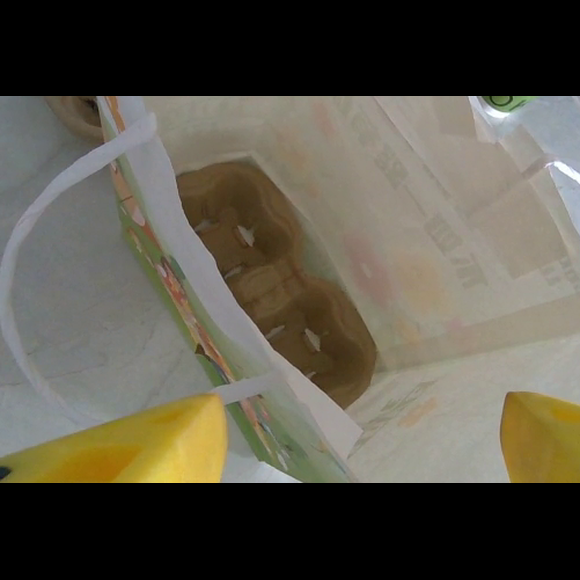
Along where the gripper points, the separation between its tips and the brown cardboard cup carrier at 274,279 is 23.4 cm.
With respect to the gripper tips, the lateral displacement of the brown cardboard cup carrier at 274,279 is 6.5 cm to the left.
